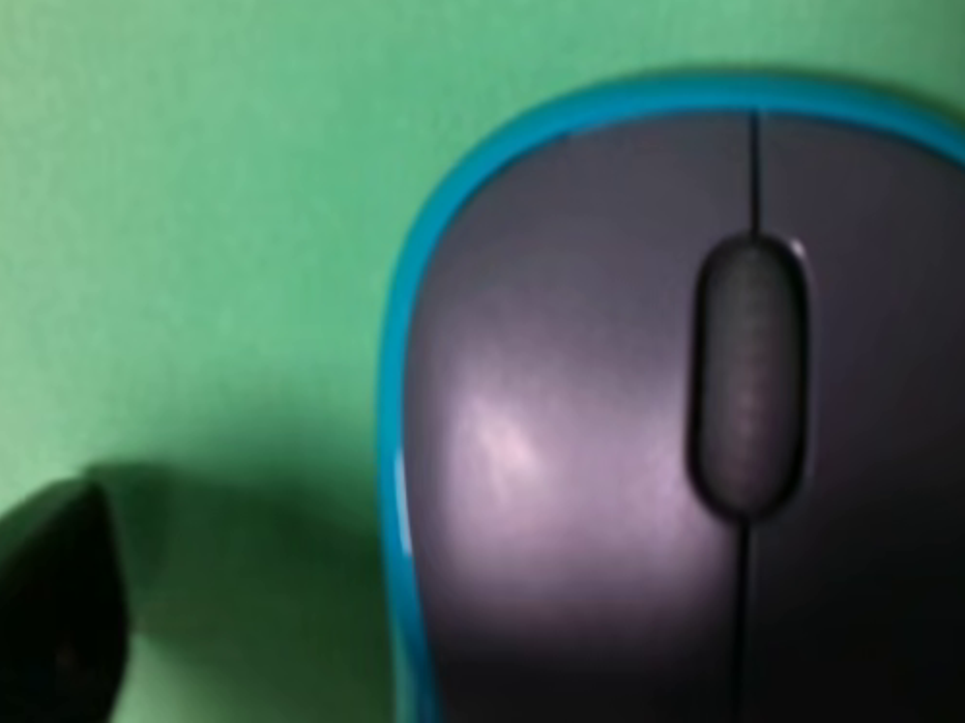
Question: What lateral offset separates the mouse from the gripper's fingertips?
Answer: Right by 0.5 in

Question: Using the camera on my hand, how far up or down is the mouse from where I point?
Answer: Up by 1.2 in

